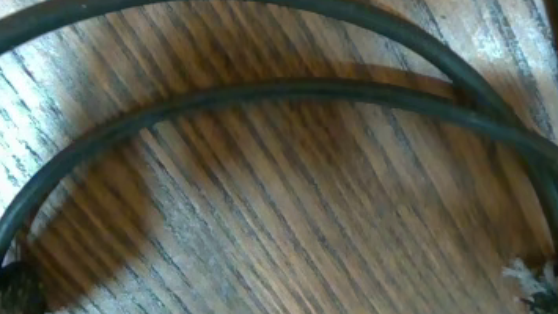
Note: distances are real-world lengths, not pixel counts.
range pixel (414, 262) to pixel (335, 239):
0.6 inches.
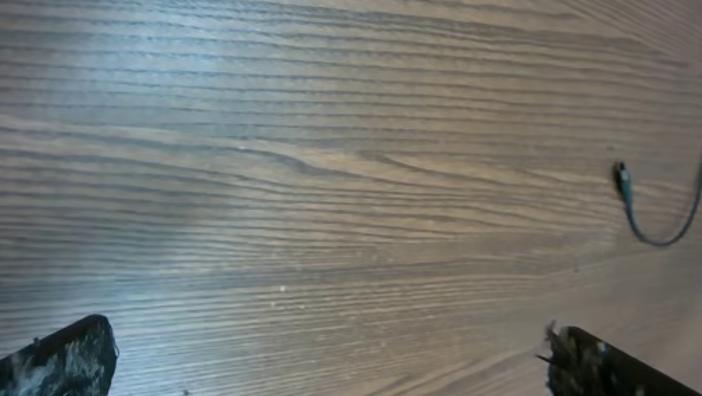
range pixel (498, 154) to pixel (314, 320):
6.9 inches.
